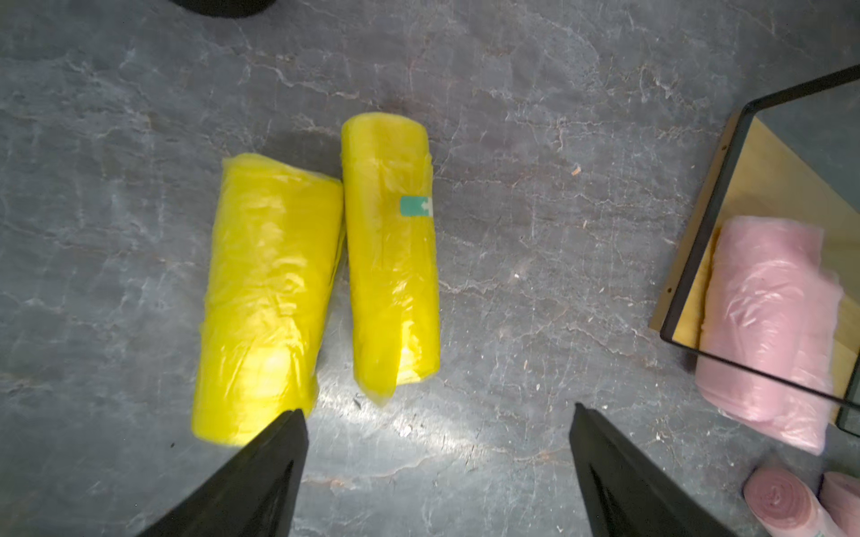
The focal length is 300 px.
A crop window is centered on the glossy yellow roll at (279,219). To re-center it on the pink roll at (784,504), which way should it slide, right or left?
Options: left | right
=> right
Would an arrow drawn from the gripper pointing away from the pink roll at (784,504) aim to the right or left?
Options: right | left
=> left
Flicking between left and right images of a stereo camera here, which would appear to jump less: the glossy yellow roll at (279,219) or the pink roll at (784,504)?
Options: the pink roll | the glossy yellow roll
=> the pink roll
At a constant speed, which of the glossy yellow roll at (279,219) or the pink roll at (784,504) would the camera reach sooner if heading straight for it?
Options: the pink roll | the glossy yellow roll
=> the glossy yellow roll
